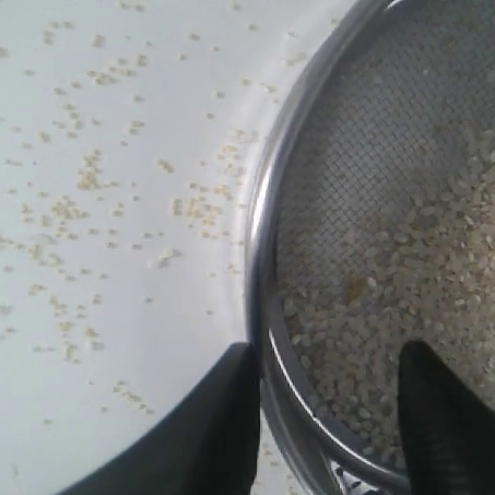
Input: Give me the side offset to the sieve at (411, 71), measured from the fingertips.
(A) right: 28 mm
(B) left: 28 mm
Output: A
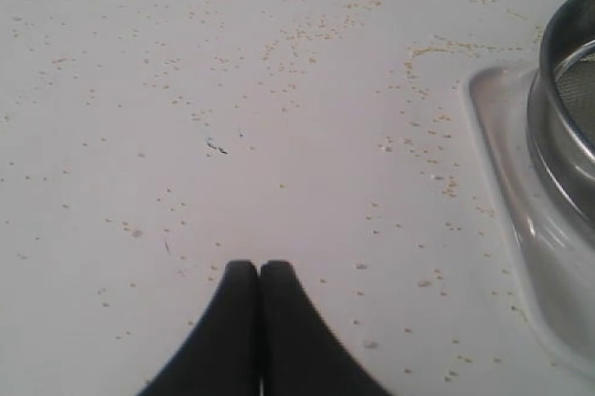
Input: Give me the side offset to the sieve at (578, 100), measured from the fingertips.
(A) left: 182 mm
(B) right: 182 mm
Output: B
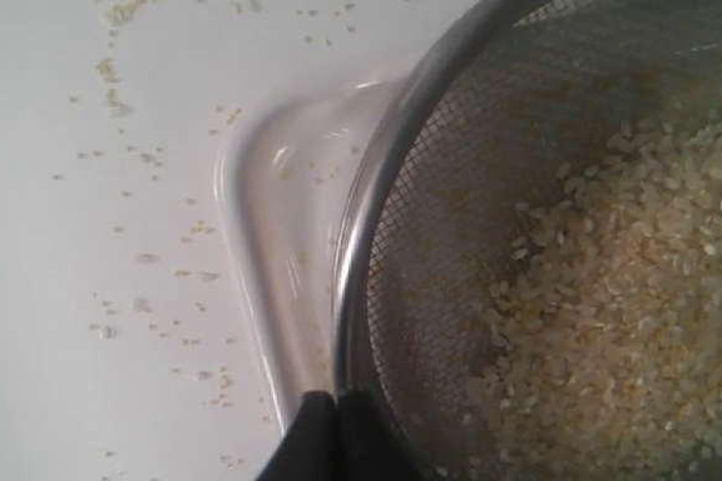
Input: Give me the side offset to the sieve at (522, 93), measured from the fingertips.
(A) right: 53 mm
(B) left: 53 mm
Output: A
